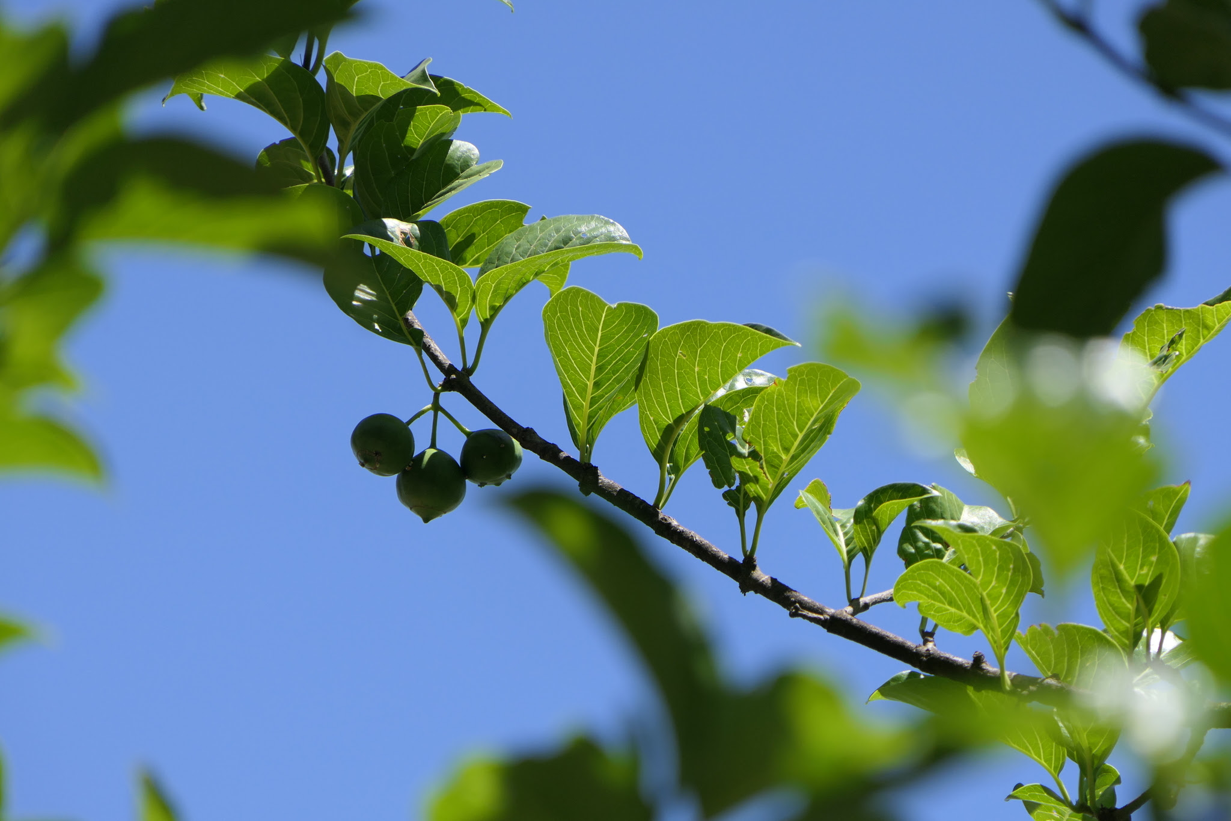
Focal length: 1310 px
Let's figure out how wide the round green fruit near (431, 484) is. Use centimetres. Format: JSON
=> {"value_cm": 1.3}
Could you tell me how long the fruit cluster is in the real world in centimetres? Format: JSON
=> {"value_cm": 3.3}
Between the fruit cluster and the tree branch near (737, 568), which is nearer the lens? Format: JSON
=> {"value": "tree branch"}
